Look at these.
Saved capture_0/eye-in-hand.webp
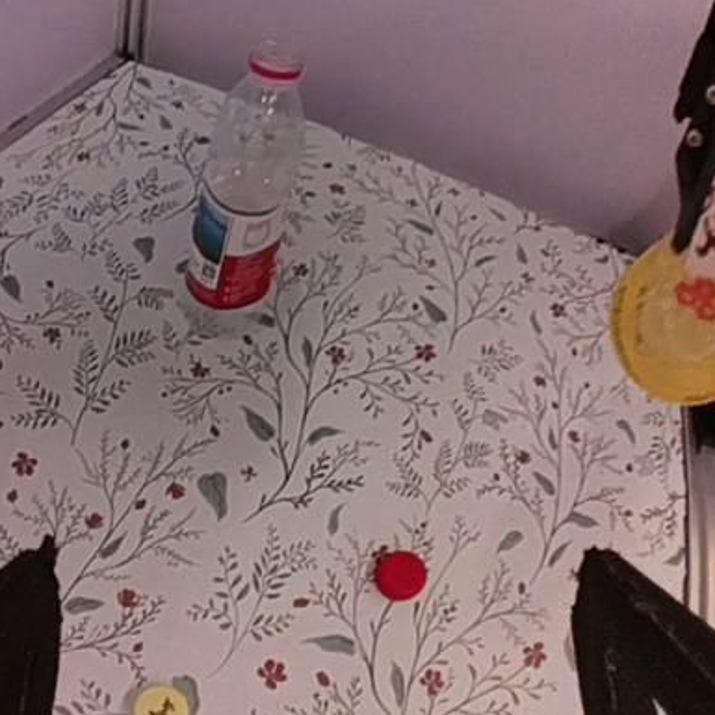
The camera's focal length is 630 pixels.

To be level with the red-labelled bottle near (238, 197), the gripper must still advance 0.303 m.
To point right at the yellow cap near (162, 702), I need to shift 0.082 m left and 0.238 m down.
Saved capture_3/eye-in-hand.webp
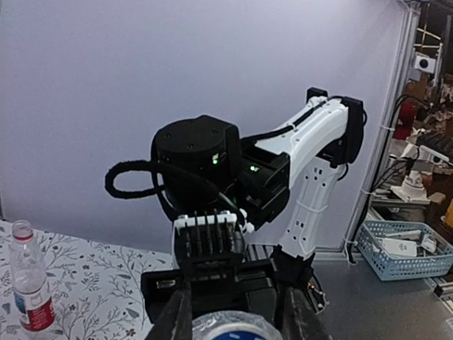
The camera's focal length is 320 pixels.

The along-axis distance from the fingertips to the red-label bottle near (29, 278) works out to 0.182 m.
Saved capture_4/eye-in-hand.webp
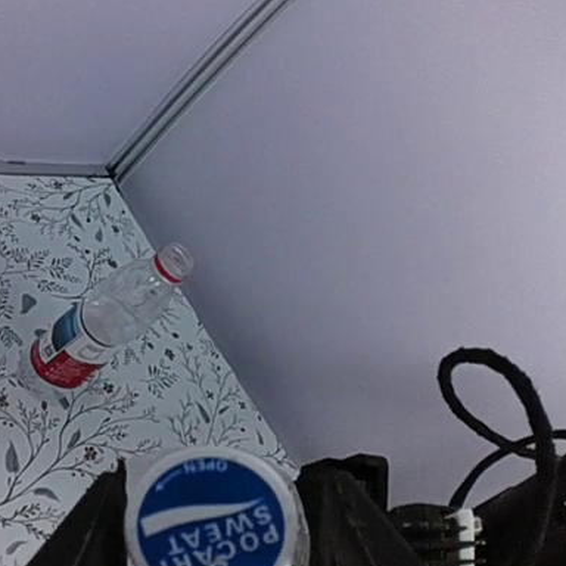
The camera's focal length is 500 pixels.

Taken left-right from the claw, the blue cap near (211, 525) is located 0.002 m left.
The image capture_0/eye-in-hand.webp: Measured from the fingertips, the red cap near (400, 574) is 0.302 m away.
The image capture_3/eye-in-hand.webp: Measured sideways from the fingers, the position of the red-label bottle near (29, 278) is 0.303 m left.
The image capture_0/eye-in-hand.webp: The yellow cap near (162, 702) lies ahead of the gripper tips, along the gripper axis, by 0.089 m.
